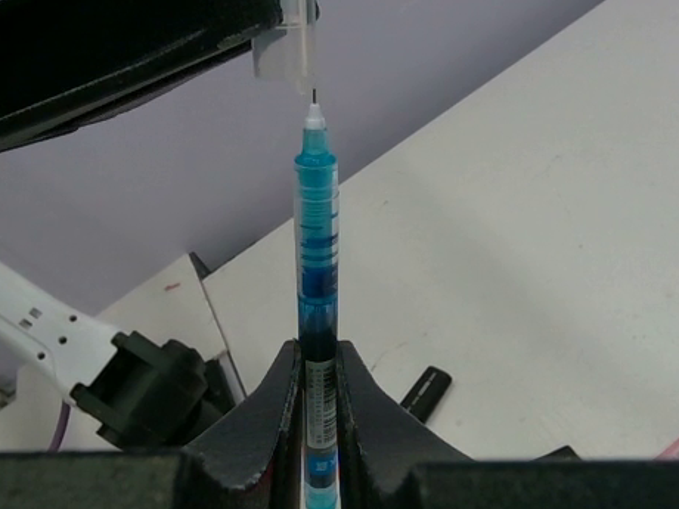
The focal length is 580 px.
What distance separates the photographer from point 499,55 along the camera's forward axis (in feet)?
2.538

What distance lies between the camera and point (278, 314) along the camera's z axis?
0.609 meters

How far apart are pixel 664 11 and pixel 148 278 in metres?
0.692

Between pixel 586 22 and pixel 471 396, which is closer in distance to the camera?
pixel 471 396

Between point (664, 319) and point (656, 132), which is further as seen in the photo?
point (656, 132)

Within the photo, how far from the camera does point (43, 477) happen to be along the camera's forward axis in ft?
0.109

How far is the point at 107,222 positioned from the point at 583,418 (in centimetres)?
53.9

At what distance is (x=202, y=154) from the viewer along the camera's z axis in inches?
26.73

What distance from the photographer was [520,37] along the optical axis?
77.4 cm

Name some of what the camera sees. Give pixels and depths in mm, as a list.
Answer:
- thin blue pen [316, 244]: 126 mm
- cap [285, 0]: 113 mm

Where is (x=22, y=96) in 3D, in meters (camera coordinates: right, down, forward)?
(-0.070, -0.035, 0.126)

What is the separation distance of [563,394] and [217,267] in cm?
43.1

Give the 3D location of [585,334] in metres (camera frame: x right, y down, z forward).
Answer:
(0.190, 0.062, 0.450)

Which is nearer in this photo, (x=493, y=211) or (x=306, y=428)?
(x=306, y=428)

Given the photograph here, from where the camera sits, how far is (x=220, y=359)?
1.965 ft

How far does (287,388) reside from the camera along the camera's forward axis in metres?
0.111

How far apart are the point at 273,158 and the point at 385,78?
0.170 metres

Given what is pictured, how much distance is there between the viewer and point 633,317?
44.3 centimetres
